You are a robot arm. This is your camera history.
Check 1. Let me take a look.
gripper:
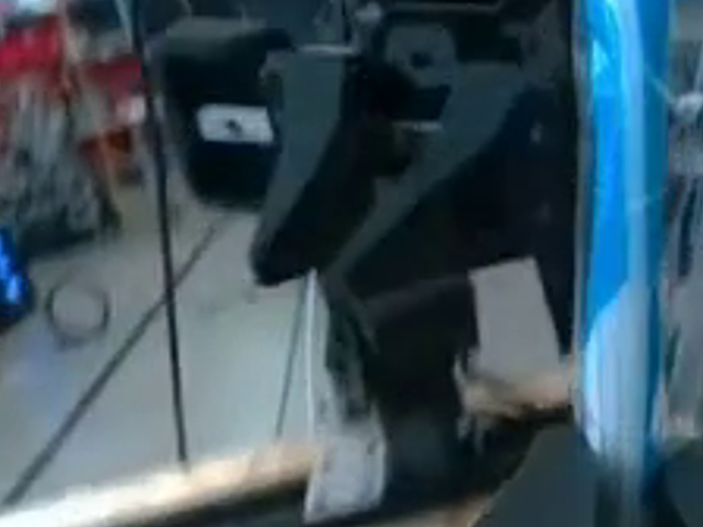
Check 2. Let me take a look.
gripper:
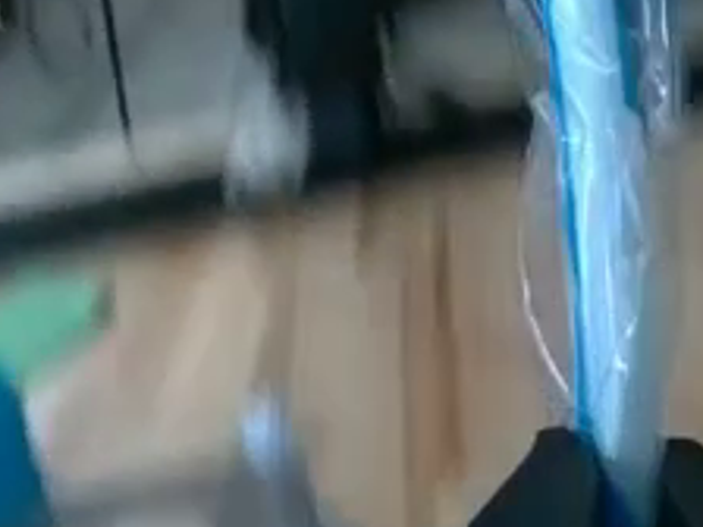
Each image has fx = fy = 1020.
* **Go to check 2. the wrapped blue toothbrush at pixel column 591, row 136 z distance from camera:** 0.3 feet
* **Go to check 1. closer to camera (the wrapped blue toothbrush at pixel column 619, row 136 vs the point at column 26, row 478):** The wrapped blue toothbrush at pixel column 619, row 136
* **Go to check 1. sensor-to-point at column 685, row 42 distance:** 0.3 feet
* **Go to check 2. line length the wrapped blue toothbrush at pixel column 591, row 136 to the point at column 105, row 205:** 2.0 feet
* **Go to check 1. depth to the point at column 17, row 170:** 16.8 feet
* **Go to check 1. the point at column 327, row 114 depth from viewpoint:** 0.9 feet
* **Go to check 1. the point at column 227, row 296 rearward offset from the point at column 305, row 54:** 14.2 feet
